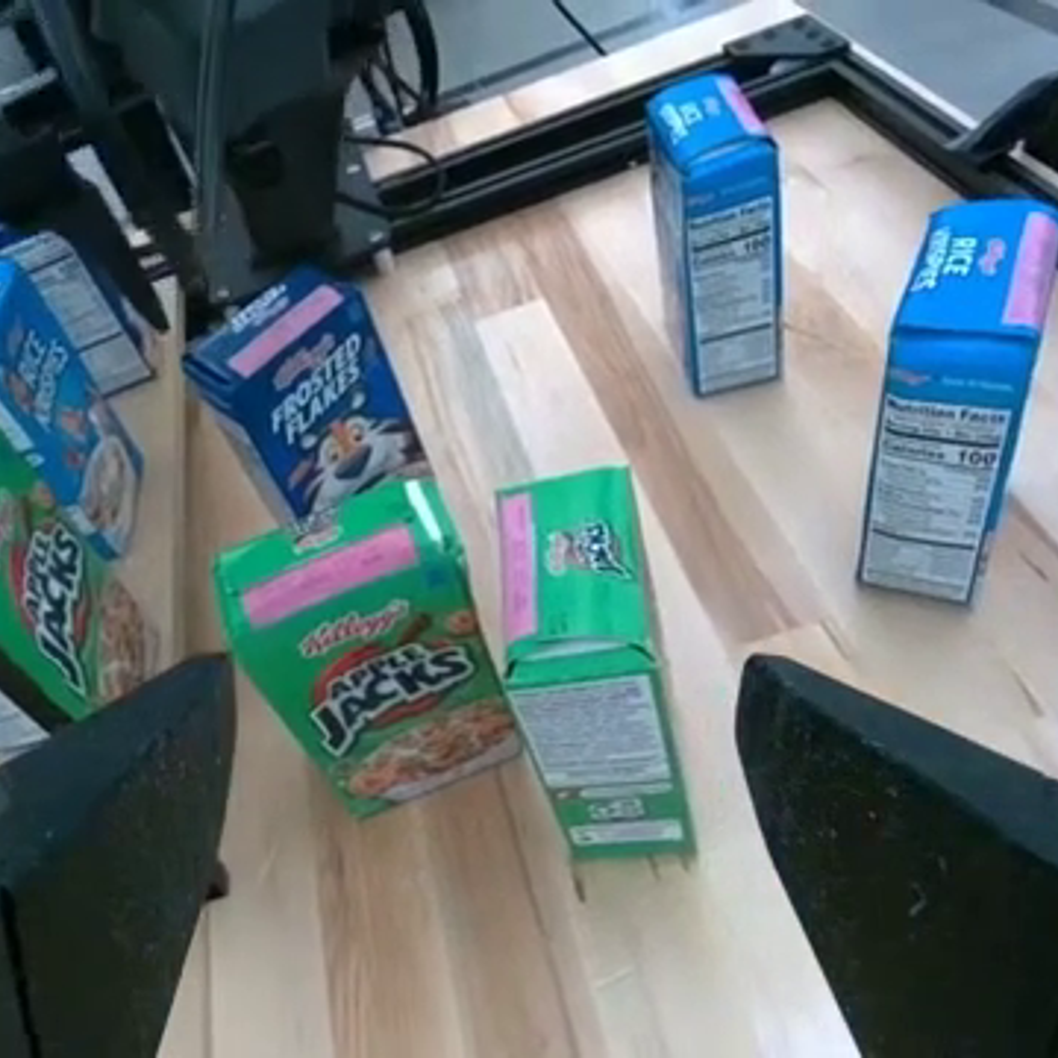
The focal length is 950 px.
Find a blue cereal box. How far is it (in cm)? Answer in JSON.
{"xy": [974, 304], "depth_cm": 28.1}
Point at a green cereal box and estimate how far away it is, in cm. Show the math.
Pixel: (577, 592)
Opposite edges: (506, 684), (656, 657)
Apparent size = sqrt((656 - 506)^2 + (684 - 657)^2) = 152 px
Real size ≈ 4.0 cm
Distance = focal length * real size / apparent size = 950 * 4.0 / 152 = 25.0 cm
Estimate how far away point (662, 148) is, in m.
0.413
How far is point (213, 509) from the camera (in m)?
0.515
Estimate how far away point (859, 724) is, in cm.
8.4
